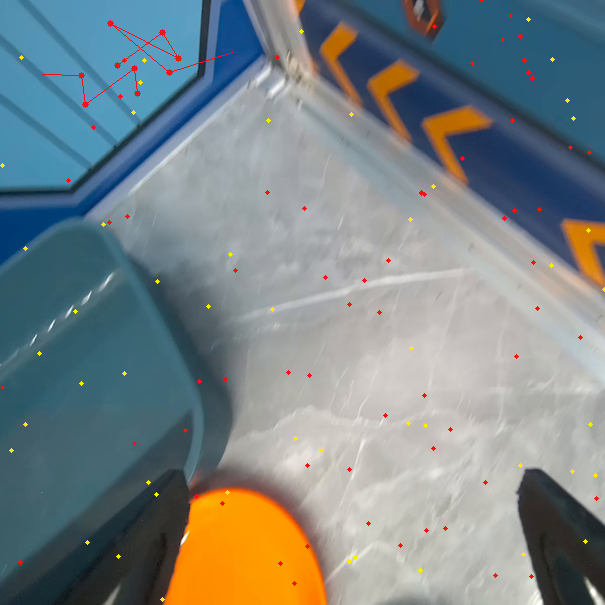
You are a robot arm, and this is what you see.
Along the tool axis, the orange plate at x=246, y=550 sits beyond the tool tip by 0.088 m.
